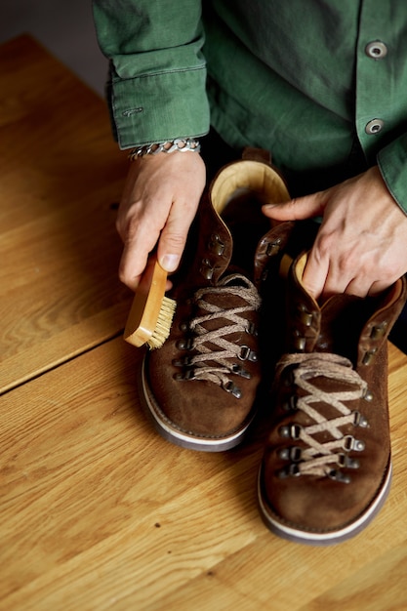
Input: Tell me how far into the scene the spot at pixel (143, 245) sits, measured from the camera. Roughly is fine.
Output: approximately 108 cm
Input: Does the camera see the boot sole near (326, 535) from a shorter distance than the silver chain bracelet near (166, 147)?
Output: yep
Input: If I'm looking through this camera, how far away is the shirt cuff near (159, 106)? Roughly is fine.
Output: approximately 109 cm
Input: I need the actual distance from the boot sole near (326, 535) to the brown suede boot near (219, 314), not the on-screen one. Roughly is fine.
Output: approximately 24 cm
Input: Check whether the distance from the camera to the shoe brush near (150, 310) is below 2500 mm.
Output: yep
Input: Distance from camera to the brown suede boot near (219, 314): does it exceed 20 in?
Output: yep
